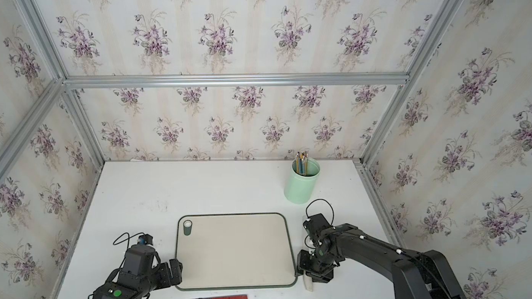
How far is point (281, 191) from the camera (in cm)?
112.3
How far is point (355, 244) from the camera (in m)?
0.603
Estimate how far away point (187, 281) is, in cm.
91.8
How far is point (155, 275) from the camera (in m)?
0.710
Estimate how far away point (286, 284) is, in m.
0.872
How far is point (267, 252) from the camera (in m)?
0.930
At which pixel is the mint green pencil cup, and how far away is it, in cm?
(300, 186), 102.8 cm
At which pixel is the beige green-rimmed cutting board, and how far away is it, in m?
(230, 251), 0.945 m
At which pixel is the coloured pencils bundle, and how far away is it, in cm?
(301, 159), 99.4 cm
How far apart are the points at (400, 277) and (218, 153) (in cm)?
89.8
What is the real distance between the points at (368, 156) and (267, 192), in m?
0.508
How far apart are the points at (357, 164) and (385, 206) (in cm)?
22.6
